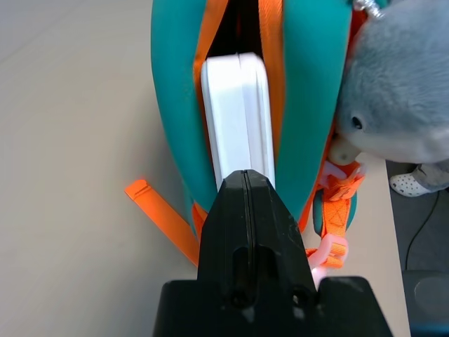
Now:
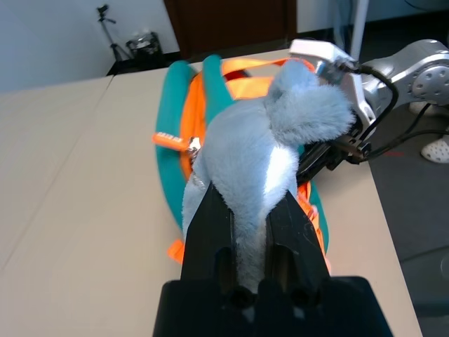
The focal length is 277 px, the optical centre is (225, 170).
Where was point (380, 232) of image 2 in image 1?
[389, 232]
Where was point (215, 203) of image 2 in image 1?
on the gripper
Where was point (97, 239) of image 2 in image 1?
[38, 142]
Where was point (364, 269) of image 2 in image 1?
[365, 268]
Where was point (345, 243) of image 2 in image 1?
[349, 233]
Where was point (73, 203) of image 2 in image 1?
[17, 91]
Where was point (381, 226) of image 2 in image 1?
[391, 225]
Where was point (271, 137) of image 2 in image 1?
moved
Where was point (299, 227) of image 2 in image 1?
on the gripper
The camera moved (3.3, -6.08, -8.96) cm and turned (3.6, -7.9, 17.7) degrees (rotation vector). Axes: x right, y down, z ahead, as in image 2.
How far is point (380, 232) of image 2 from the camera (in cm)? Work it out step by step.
Same point in image 1: (389, 232)
Lens distortion: small
With the camera's turn undone = (389, 232) rotated by (-3.6, 7.9, -17.7) degrees = (463, 192)
Disparity in x = 463 - 380 = 83 px
Pixels from centre = 463 - 225 = 238 px
Depth = (focal length * move right - pixels from centre * move ahead) / disparity = (277 * 3.3 - 238 * (-8.96)) / 83 = (914.1 - (-2132.48)) / 83 = 3046.58 / 83 = 36.7 cm
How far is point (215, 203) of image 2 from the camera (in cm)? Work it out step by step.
Same point in image 1: it moves with the camera, so can't triangulate
Depth by eye: about 9.2 cm
